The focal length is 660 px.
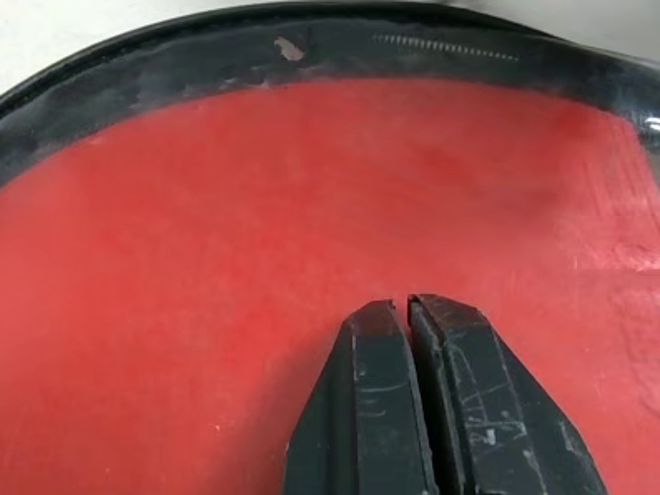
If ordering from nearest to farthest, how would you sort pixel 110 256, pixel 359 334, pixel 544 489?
pixel 544 489 → pixel 359 334 → pixel 110 256

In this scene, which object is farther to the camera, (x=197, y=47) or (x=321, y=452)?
(x=197, y=47)

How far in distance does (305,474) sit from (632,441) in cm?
6.1

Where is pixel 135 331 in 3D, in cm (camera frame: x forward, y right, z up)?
(10.8, -3.2, -1.4)

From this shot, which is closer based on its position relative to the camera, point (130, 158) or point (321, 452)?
point (321, 452)

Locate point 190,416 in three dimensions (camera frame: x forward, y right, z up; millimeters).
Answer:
(100, -21, -26)

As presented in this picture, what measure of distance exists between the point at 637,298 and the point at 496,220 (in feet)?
0.10

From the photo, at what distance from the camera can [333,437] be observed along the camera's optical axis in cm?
6.7

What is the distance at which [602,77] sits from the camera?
0.14m

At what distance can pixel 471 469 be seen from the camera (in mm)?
62

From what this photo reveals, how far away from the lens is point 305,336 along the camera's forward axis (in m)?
0.11

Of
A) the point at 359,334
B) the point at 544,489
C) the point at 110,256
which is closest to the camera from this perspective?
the point at 544,489

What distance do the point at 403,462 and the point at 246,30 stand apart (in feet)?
0.37

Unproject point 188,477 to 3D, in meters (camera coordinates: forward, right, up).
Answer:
(0.096, -0.021, -0.034)

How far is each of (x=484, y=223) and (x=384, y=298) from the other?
1.04 inches

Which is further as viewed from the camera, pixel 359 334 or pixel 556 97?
pixel 556 97

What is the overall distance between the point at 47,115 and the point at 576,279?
0.359 ft

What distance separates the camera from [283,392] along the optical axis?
10.3 centimetres

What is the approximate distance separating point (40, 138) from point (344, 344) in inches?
3.34

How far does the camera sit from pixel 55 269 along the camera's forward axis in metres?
0.12

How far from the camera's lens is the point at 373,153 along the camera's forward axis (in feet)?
0.44

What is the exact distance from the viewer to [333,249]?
11.8 cm

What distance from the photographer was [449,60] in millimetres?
146
